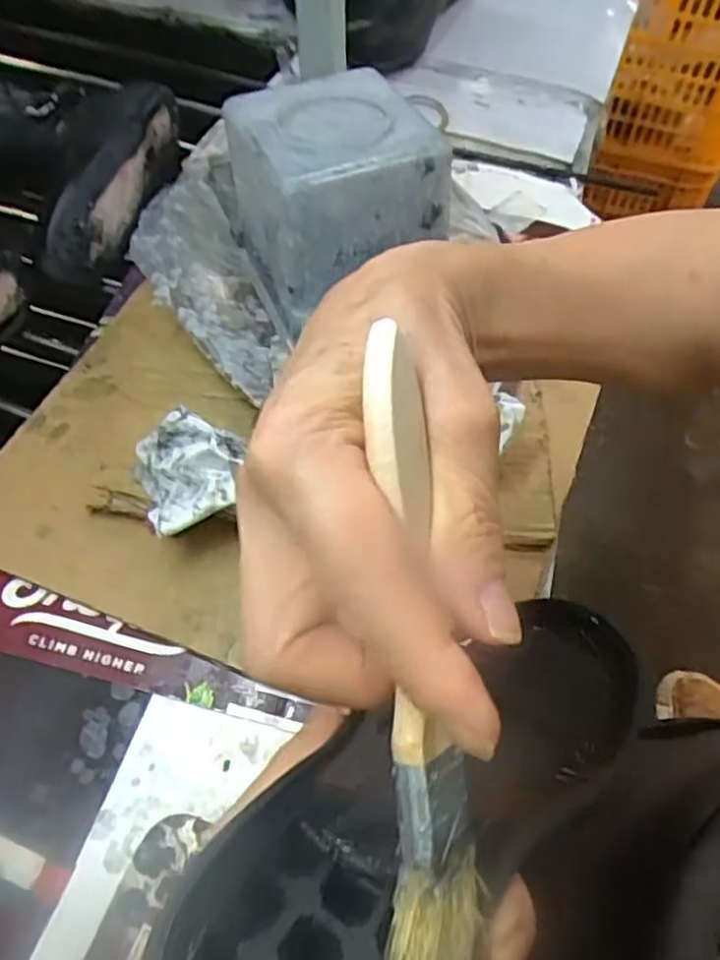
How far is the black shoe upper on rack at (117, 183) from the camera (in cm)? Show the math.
Edges: (132, 82), (87, 284)
True span ≈ 16.3 cm
Span in pixels = √((132 - 87)² + (284 - 82)²) = 207 px
Focal length ≈ 740 px
Distance from the camera = focal length · true span / span in pixels = 740 · 16.3 / 207 = 58.3 cm
